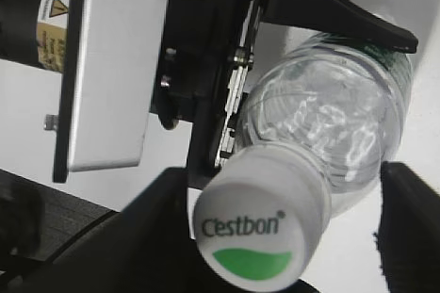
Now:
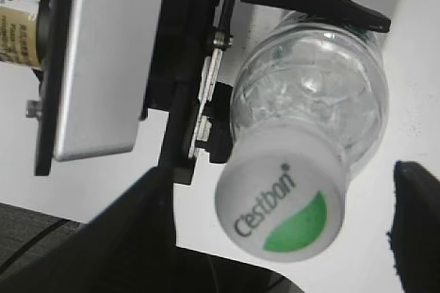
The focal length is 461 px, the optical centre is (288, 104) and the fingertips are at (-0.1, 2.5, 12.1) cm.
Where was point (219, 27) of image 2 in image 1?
[243, 44]
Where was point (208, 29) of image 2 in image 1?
[230, 47]
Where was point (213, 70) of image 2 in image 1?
[238, 84]
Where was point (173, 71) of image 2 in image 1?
[193, 87]
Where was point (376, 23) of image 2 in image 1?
[401, 44]
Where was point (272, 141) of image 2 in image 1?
[245, 172]
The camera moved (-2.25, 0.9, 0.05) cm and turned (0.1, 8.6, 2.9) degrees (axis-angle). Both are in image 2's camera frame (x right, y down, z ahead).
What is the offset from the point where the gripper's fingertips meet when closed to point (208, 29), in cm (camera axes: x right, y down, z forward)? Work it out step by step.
Same point in image 1: (230, 47)
Lens distortion: small
Without the rotation = (230, 47) rotated by (-0.1, -8.6, -2.9) degrees = (155, 51)
Disparity in x = 155 - 208 = -53 px
Pixels from centre = 155 - 288 = -133 px
Depth = (focal length * move right - pixels from centre * move ahead) / disparity = (461 * (-2.25) - (-133) * 0.05) / (-53) = (-1037.25 - (-6.65)) / (-53) = -1030.6 / (-53) = 19.4 cm
Right of the camera = (x - centre x) * depth / focal length = (208 - 288) * 19.4 / 461 = -3.4 cm
Down from the camera = (y - centre y) * depth / focal length = (29 - 104) * 19.4 / 461 = -3.2 cm
From the fingertips = (right, down, depth) - fingertips = (-3.4, -3.2, 19.4) - (-0.1, 2.5, 12.1) = (-3.3, -5.7, 7.3) cm
Would the fingertips close on that exact spot? no
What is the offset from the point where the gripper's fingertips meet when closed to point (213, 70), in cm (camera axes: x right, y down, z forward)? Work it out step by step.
Same point in image 1: (238, 84)
Lens distortion: small
Without the rotation = (238, 84) rotated by (-0.1, -8.6, -2.9) degrees = (165, 89)
Disparity in x = 165 - 213 = -48 px
Pixels from centre = 165 - 288 = -123 px
Depth = (focal length * move right - pixels from centre * move ahead) / disparity = (461 * (-2.25) - (-123) * 0.05) / (-48) = (-1037.25 - (-6.15)) / (-48) = -1031.1 / (-48) = 21.5 cm
Right of the camera = (x - centre x) * depth / focal length = (213 - 288) * 21.5 / 461 = -3.5 cm
Down from the camera = (y - centre y) * depth / focal length = (70 - 104) * 21.5 / 461 = -1.6 cm
From the fingertips = (right, down, depth) - fingertips = (-3.5, -1.6, 21.5) - (-0.1, 2.5, 12.1) = (-3.4, -4.1, 9.4) cm
Would the fingertips close on that exact spot? no
